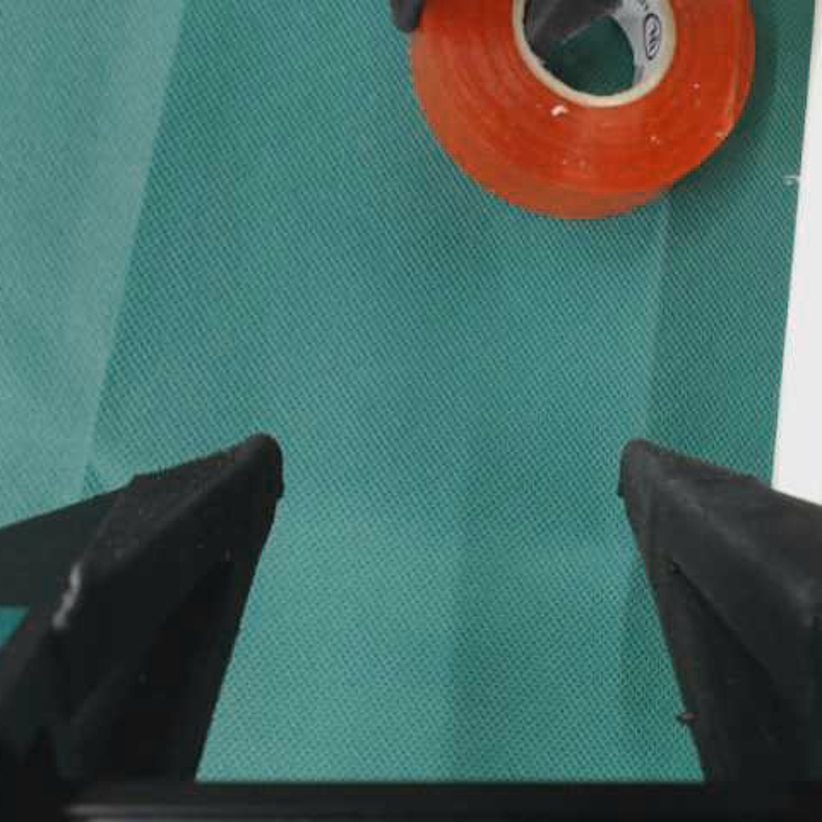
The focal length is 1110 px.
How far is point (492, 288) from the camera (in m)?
0.247
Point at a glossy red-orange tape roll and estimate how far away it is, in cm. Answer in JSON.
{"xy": [562, 153], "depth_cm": 23.3}
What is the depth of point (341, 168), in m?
0.243
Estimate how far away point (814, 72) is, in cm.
22.4
